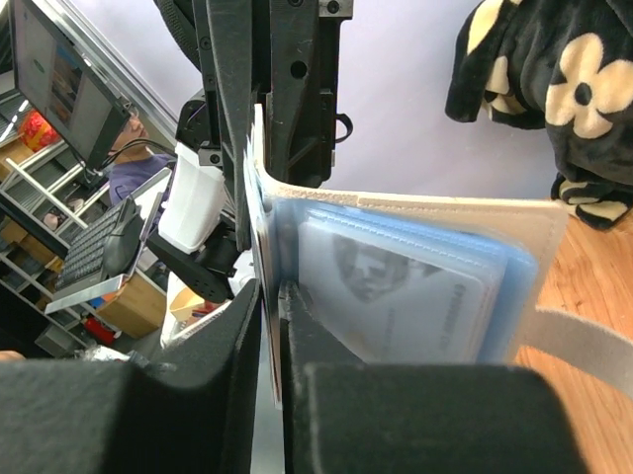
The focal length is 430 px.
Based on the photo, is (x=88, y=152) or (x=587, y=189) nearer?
(x=587, y=189)

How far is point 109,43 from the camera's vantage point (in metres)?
0.657

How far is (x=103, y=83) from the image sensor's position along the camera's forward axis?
1.741 ft

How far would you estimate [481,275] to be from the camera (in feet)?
0.388

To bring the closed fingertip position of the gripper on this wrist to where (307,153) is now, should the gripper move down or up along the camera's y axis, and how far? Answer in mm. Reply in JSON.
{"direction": "up", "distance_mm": 62}

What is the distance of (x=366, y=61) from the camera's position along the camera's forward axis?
2.008 feet

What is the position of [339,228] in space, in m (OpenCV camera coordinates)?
(0.007, -0.002, 0.127)

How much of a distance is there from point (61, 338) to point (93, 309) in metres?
0.519

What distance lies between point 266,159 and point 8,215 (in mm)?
4708

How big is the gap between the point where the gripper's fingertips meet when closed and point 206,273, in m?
0.375

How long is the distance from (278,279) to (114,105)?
1.689 ft

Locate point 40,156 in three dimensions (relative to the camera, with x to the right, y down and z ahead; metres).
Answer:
(-2.595, -0.757, 3.805)

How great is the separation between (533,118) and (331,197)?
1.869 feet

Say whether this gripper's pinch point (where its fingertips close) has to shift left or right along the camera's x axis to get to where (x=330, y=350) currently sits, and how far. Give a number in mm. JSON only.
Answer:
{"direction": "right", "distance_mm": 18}

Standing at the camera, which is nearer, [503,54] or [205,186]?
[205,186]

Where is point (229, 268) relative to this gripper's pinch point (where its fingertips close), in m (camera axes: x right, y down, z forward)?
(-0.091, 0.019, 0.367)

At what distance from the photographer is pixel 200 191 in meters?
0.418

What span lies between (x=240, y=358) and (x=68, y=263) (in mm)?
845

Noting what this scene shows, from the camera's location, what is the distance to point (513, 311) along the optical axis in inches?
4.82

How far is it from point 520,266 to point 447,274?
0.73 inches

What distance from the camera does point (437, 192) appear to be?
72.4 centimetres

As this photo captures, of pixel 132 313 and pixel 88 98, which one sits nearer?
pixel 88 98

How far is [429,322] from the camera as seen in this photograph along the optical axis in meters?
0.132

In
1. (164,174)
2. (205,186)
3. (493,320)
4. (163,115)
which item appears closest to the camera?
(493,320)

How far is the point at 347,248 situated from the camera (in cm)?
12.8

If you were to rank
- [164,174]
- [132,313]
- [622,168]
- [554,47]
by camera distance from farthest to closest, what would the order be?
[132,313] > [164,174] > [622,168] > [554,47]

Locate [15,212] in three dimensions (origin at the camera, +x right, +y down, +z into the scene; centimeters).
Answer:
(-284.8, -22.9, 381.9)
